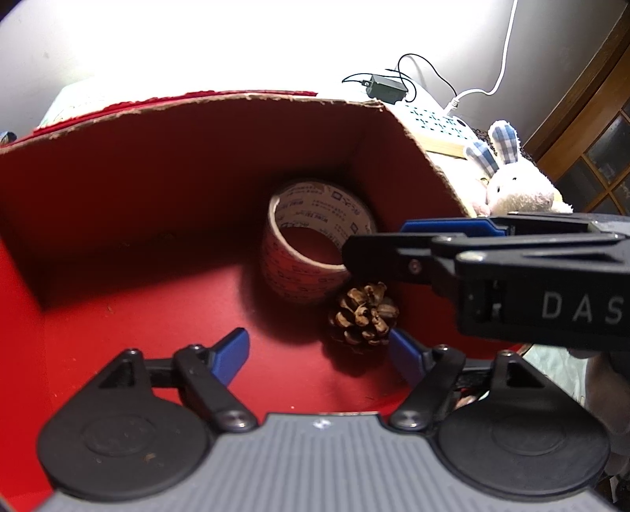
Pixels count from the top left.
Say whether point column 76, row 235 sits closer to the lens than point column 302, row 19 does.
Yep
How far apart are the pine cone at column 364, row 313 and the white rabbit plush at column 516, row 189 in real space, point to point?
19.2 centimeters
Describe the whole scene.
A red open box holds a roll of tape with printed writing on it and a brown pine cone. Black gripper parts with blue tips reach in from the bottom and the right. Behind the box are a white power strip with a plug and cables, a plush rabbit with checked ears, a pale wall and a brown wooden door with glass panes.
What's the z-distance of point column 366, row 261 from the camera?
11.7 centimeters
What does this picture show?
It shows an open gripper over a red box with a roll of tape and a pine cone inside.
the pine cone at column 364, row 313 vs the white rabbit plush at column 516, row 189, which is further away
The white rabbit plush
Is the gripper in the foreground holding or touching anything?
The gripper's jaws are open and it isn't holding anything.
